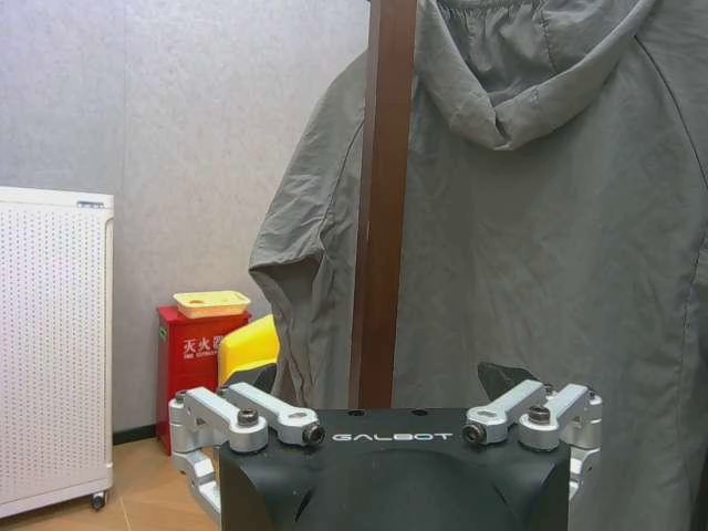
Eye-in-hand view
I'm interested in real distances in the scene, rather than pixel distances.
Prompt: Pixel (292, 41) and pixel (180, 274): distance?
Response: They're about 1.17 m apart.

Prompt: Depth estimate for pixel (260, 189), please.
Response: Maybe 1.87 m.

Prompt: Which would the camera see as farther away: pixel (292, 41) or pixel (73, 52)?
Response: Pixel (292, 41) lies farther out.

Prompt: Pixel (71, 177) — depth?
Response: Maybe 1.47 m.

